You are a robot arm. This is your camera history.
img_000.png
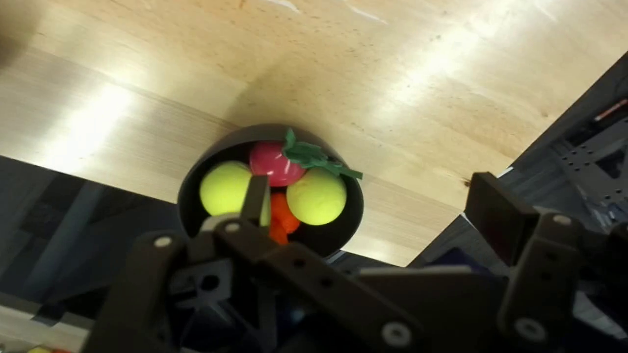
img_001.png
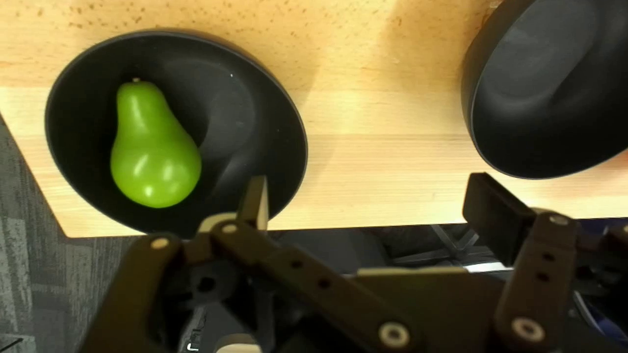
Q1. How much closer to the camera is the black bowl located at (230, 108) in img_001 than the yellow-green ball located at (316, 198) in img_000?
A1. 7.6 centimetres

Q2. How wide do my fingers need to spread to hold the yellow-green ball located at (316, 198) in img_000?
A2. 6.3 centimetres

